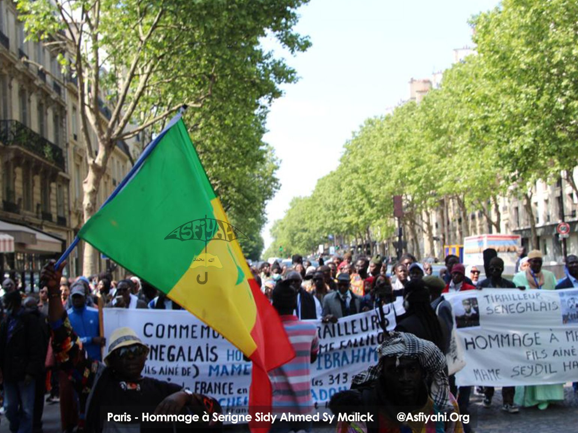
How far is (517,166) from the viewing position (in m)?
32.4

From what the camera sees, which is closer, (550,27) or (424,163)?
(550,27)

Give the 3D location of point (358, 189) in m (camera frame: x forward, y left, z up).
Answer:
(76.69, -6.35, 2.48)

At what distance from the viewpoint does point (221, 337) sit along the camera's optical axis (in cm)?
915

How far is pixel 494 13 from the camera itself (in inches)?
1349

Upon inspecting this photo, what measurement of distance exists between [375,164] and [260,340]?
2636 inches

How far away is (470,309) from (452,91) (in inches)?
1628

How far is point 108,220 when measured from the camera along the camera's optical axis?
16.2 ft

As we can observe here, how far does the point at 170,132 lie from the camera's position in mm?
5384

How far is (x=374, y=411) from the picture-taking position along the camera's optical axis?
3.56 meters

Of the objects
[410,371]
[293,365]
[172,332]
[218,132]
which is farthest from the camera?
[218,132]

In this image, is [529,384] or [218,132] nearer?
[529,384]

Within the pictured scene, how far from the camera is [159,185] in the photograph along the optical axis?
5112mm

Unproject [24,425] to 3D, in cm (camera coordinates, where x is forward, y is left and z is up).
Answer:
(885, 278, -220)

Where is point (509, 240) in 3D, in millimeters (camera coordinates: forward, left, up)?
(43422, -11386, -1247)

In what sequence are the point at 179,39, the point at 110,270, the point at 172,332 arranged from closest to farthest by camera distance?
the point at 172,332
the point at 110,270
the point at 179,39

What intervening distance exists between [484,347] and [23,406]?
5.17 meters

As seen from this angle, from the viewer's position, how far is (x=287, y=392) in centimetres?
594

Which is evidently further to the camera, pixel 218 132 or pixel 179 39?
pixel 218 132

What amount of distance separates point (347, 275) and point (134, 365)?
6.02 m

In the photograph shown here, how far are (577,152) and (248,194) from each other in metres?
23.4

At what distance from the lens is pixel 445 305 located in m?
7.30

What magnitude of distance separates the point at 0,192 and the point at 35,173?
201 inches
